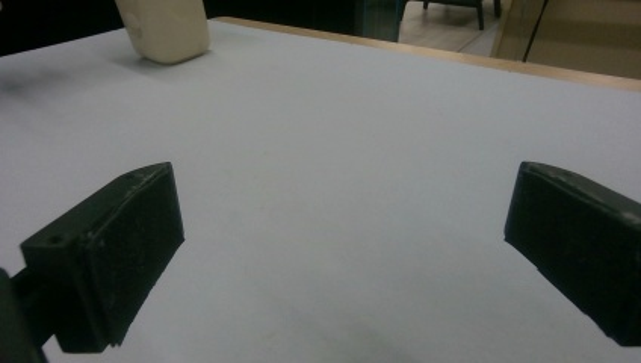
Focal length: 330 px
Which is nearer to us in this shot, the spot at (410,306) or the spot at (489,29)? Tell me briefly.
The spot at (410,306), it seems.

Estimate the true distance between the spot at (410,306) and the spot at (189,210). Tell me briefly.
Roughly 13.9 centimeters.

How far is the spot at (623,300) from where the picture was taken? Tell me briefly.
6.3 centimeters, roughly.

